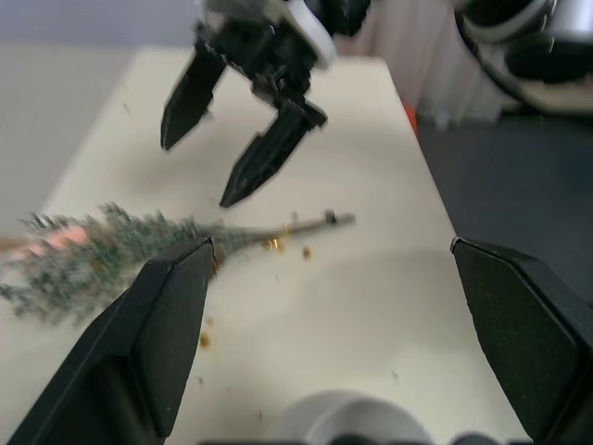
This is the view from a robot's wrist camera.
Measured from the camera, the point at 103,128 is 43.7 cm away.
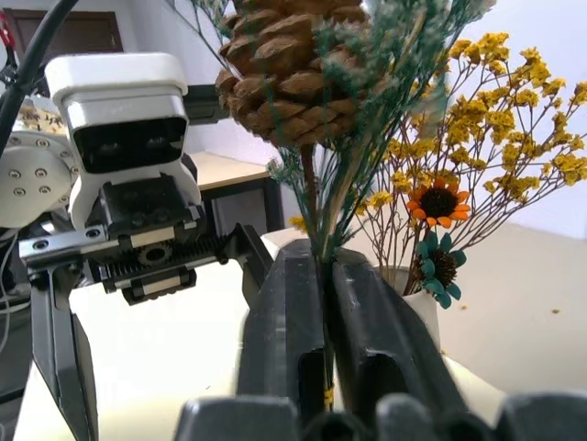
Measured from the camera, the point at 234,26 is 8.5 cm away.
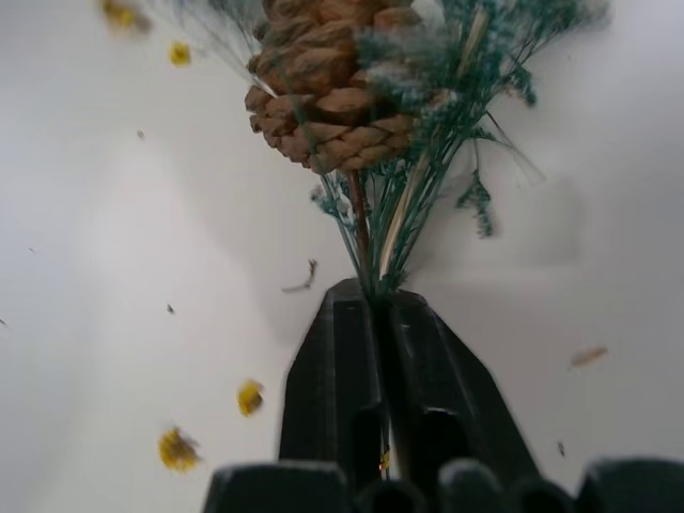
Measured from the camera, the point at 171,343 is 11.4 cm away.
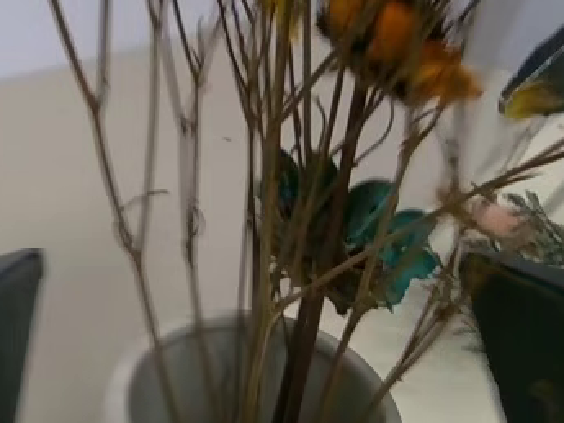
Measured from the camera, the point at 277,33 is 11.0 cm away.
